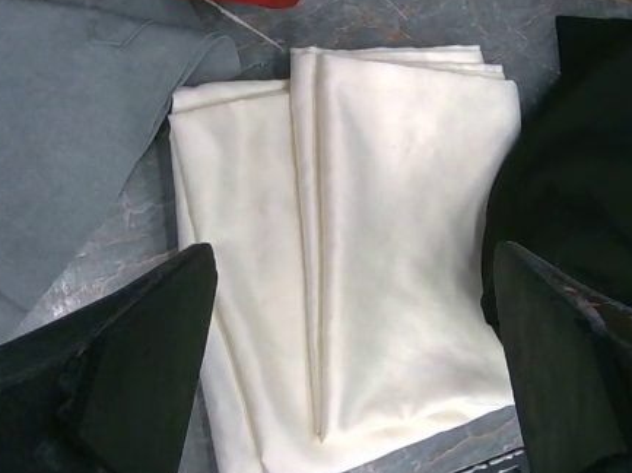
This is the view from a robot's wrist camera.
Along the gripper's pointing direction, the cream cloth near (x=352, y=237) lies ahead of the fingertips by 11.0 cm.
